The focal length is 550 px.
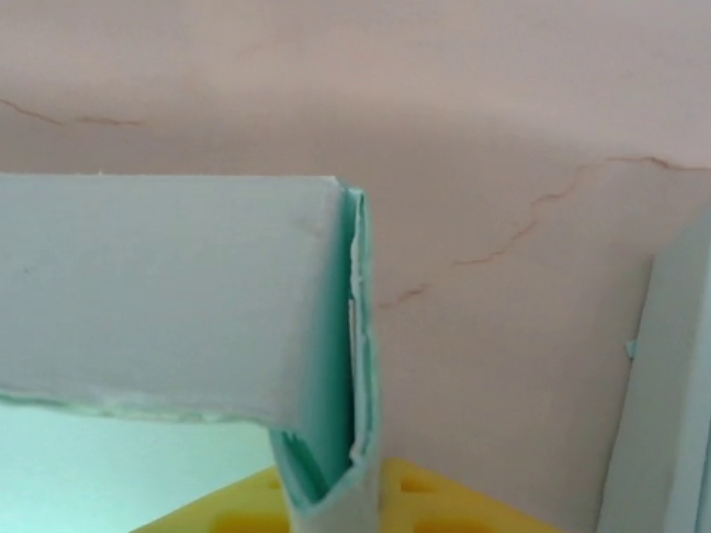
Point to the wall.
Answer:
(111, 290)

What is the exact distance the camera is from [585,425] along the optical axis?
0.166 m

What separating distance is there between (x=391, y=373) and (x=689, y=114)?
0.465ft

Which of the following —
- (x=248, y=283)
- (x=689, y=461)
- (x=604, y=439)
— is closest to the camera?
(x=248, y=283)

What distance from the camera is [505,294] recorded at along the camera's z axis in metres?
0.181

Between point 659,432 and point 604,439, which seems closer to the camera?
point 659,432

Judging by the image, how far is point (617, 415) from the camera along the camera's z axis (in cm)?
16.6

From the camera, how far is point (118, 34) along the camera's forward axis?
0.738ft

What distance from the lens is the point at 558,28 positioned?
0.215 m

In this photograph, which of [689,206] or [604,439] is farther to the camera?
[689,206]

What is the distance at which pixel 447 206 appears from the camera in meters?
0.192

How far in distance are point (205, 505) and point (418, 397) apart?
107mm

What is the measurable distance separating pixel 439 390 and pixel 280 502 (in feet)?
0.347

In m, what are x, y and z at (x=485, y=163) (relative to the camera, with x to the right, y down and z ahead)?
(0.046, -0.036, 0.197)

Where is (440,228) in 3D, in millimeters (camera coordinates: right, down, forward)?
(29, -13, 190)

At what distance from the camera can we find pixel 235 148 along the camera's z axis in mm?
204

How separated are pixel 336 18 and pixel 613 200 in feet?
0.413

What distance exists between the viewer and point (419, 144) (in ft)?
0.660
